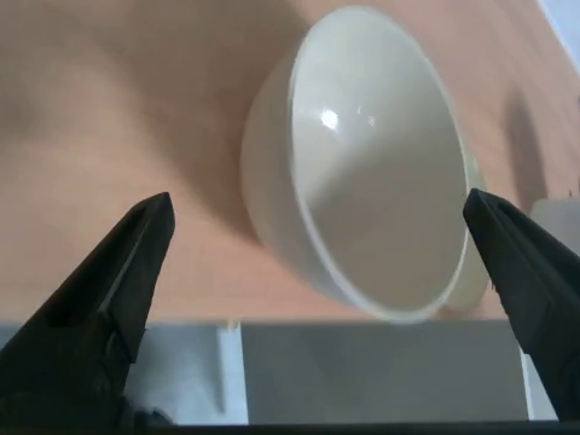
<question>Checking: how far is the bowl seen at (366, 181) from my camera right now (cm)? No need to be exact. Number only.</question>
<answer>25</answer>
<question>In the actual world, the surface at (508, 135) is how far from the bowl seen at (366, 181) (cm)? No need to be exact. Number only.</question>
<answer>42</answer>
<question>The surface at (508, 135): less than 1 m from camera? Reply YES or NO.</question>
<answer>YES</answer>
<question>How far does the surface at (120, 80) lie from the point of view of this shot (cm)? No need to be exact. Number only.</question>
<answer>16</answer>
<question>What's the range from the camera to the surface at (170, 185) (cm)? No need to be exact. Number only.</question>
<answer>17</answer>
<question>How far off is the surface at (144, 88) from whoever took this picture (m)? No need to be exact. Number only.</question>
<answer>0.17</answer>
